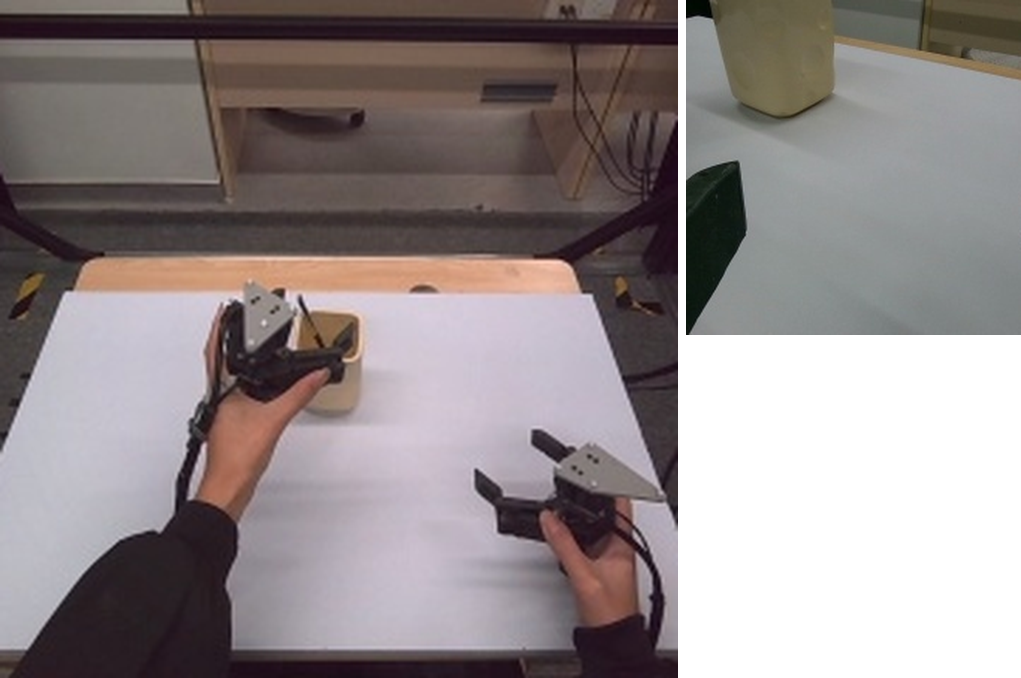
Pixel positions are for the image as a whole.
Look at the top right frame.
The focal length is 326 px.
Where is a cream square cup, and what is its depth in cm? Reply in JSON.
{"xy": [773, 44], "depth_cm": 24.8}
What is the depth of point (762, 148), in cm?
25.5
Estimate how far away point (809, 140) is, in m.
0.26
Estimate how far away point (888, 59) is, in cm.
42.1
